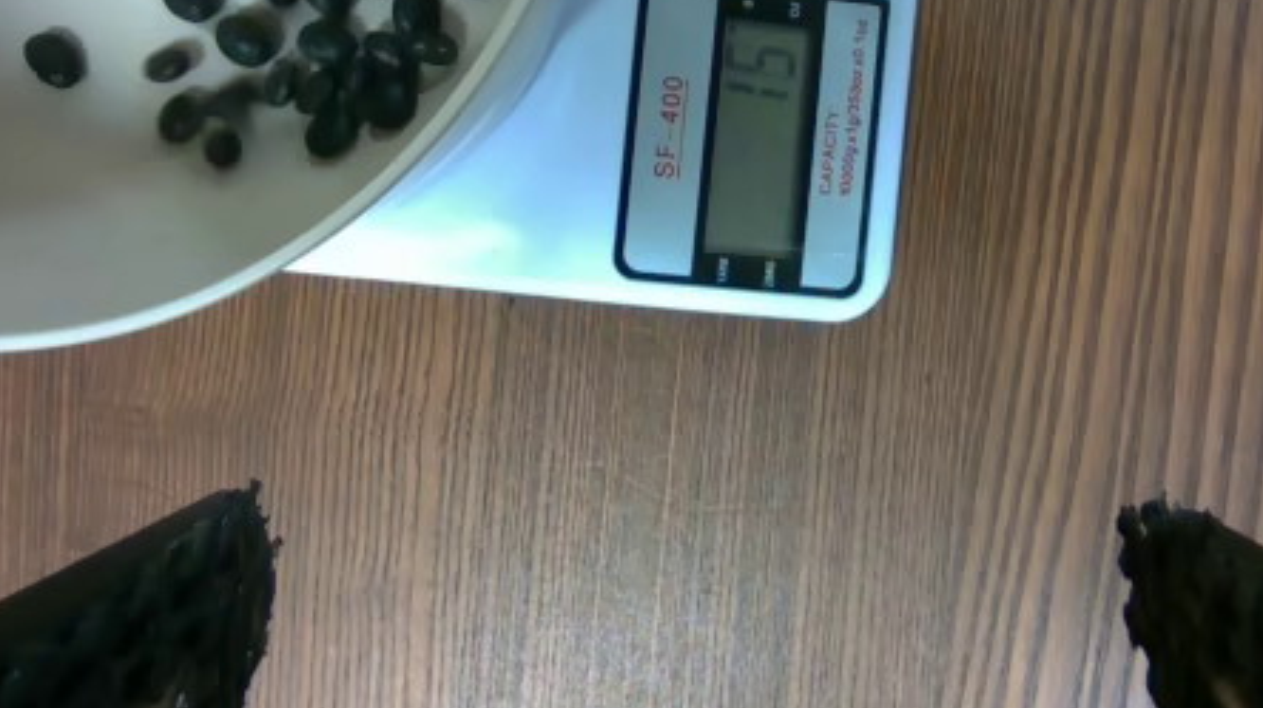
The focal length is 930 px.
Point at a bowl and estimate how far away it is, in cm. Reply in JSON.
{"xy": [21, 231], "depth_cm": 16.2}
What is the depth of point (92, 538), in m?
0.23
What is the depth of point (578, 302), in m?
0.22
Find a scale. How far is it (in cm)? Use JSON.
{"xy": [678, 180], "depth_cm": 20.3}
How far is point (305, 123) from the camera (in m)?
0.18
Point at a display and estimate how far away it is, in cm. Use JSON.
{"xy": [755, 172], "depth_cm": 20.4}
